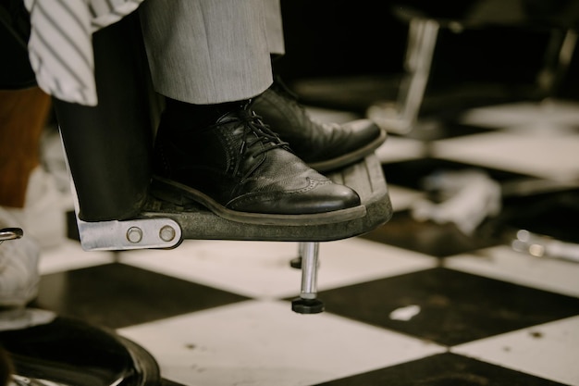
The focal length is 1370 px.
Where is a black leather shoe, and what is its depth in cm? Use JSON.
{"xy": [246, 175], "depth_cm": 171.3}
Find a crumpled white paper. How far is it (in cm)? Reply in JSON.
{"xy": [460, 199], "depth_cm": 289.8}
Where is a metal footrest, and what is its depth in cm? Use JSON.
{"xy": [215, 227], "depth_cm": 170.0}
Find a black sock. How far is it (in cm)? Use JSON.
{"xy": [195, 114], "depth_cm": 173.8}
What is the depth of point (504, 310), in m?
2.21
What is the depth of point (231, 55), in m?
1.68
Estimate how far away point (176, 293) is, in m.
2.27
